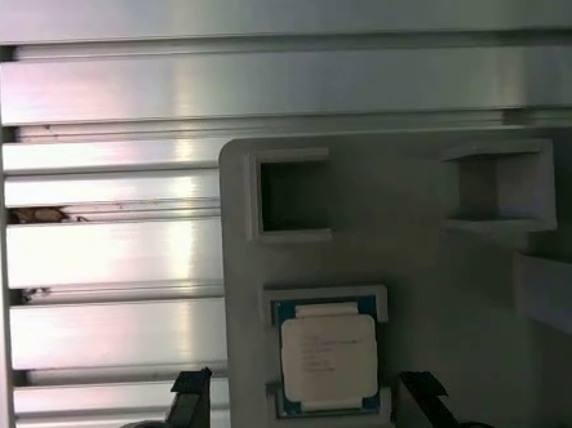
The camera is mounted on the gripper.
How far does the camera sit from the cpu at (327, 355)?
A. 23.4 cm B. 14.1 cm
A. 23.4 cm
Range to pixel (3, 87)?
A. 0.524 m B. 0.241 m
B. 0.241 m
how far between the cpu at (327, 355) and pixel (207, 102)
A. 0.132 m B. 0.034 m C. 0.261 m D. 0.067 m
A. 0.132 m
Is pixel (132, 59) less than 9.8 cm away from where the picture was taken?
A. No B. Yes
A. No
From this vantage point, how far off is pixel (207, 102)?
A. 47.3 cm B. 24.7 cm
B. 24.7 cm
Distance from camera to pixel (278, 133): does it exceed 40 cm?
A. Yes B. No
B. No
